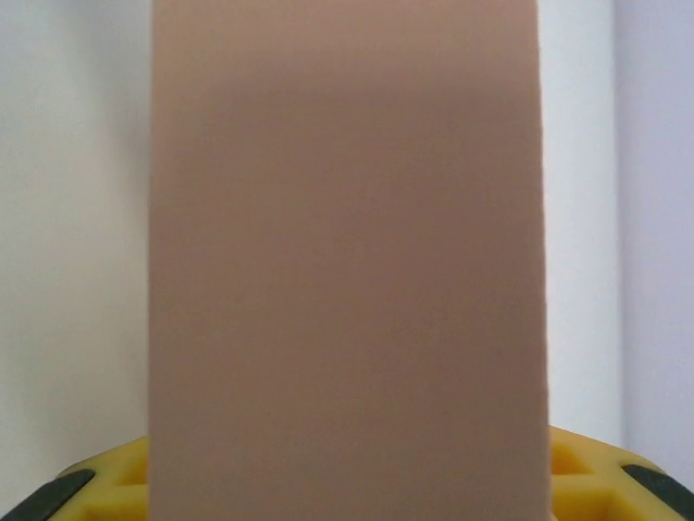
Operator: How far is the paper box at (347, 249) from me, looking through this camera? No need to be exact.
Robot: Roughly 0.05 meters.
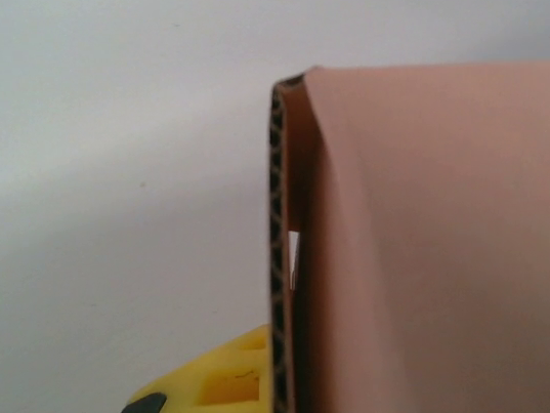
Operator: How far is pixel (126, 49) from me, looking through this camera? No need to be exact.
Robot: Roughly 0.22 meters.
